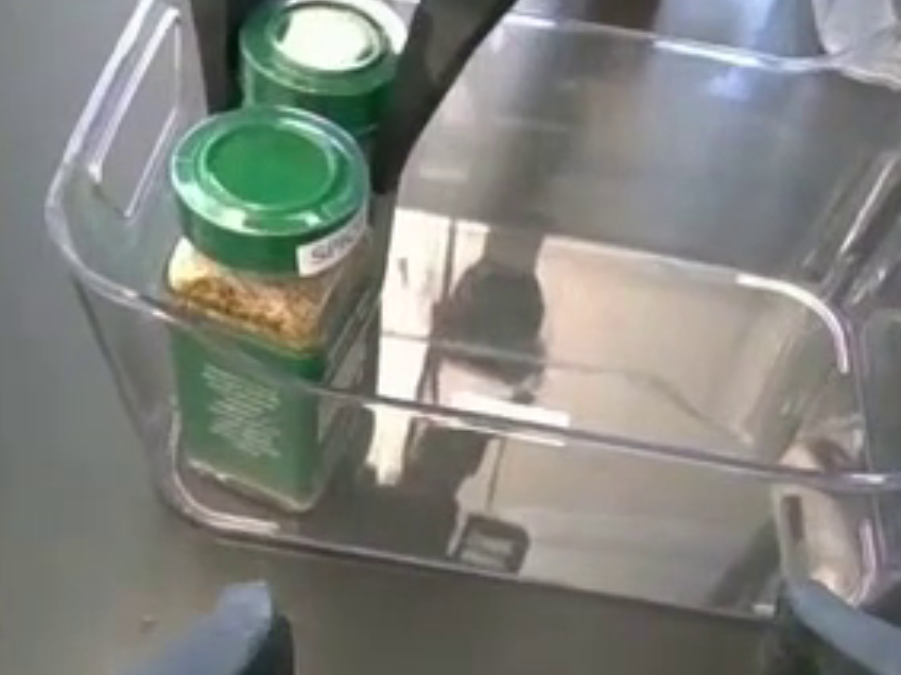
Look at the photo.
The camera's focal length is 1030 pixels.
- If the picture loses rows of pixels from its bottom, does the green-topped jar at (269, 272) outlast the green lid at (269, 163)?
- No
- A person stands in front of the camera, facing it. Which of their hands, left or right, is nearer to the green lid?
- Right
- To put the green lid dead centre, is aiming the camera a bit more to the left the correct fix?
- Yes
- To spot the green-topped jar near the end of an edge-to-edge sweep of the photo, should the sweep begin at the right or left edge?
- Right
